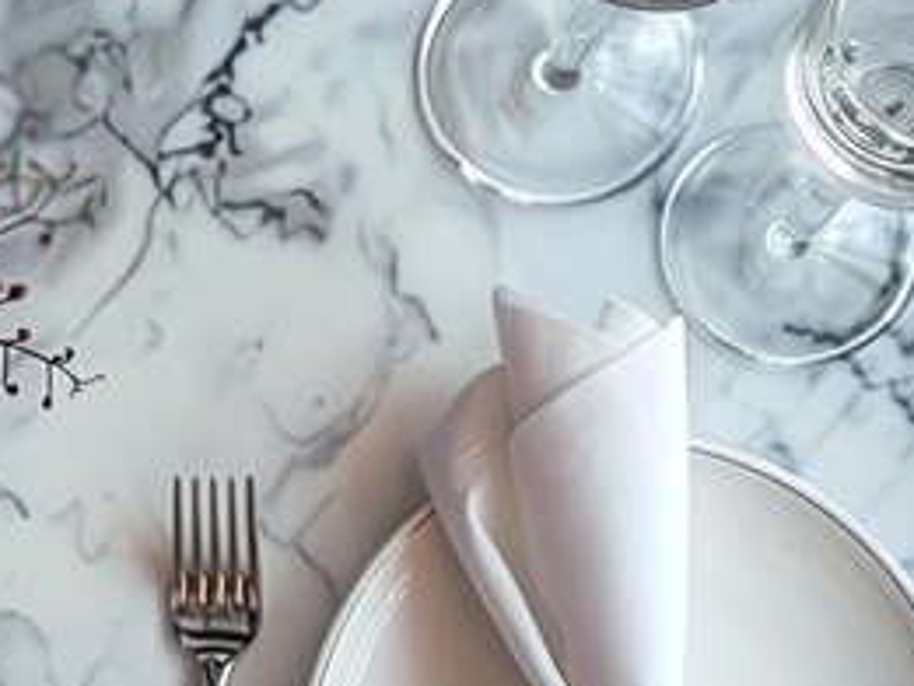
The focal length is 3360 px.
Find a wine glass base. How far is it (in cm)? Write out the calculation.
Position in the image: (544, 113)
Edge pixels: (421, 54), (684, 124)
Apparent size = sqrt((684 - 421)**2 + (124 - 54)**2) = 272 px
Physical size ~ 8.1 cm
Depth = focal length * physical size / apparent size = 3360 * 8.1 / 272 = 100.1 cm
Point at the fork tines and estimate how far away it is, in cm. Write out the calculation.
Position in the image: (215, 551)
Edge pixels: (215, 481), (215, 617)
Apparent size = 617 - 481 = 136 px
Physical size ~ 4.0 cm
Depth = focal length * physical size / apparent size = 3360 * 4.0 / 136 = 98.8 cm
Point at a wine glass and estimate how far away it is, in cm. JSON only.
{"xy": [887, 127], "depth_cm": 93.3}
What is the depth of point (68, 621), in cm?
97.8
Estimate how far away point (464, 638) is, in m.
0.956
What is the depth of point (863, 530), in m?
0.956
